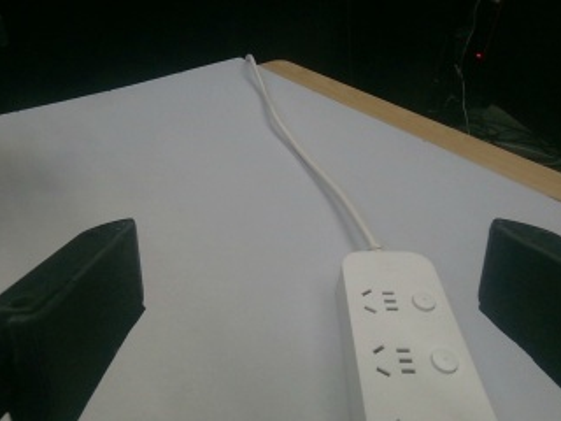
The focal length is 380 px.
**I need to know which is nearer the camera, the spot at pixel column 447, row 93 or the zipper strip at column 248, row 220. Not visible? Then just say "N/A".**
N/A

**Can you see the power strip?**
Yes

